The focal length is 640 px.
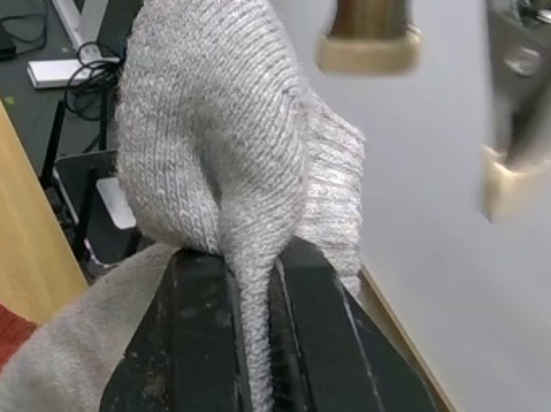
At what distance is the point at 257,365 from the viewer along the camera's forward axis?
0.076 meters

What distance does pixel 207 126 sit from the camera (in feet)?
0.271

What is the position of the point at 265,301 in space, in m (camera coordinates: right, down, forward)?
(-0.001, 0.012, 0.080)

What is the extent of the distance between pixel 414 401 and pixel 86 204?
0.857 meters

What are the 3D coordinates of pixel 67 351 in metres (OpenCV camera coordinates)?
(-0.038, 0.027, 0.113)

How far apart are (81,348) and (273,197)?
5.2 centimetres

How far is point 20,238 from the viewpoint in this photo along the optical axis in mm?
275

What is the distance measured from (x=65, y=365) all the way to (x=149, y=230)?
0.041 metres

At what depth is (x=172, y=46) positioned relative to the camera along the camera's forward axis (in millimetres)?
81

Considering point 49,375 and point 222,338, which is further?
point 49,375

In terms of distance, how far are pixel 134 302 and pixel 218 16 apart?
0.052 metres

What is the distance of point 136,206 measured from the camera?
0.087 metres

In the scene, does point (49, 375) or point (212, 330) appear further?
point (49, 375)

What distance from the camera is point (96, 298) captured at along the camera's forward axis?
11.4cm

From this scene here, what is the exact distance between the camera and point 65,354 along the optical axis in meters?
0.113

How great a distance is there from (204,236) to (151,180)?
0.41 inches

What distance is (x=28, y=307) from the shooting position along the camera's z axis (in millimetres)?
256

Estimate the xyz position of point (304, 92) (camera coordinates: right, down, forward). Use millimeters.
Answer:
(4, -17, 94)

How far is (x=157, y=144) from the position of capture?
83 millimetres
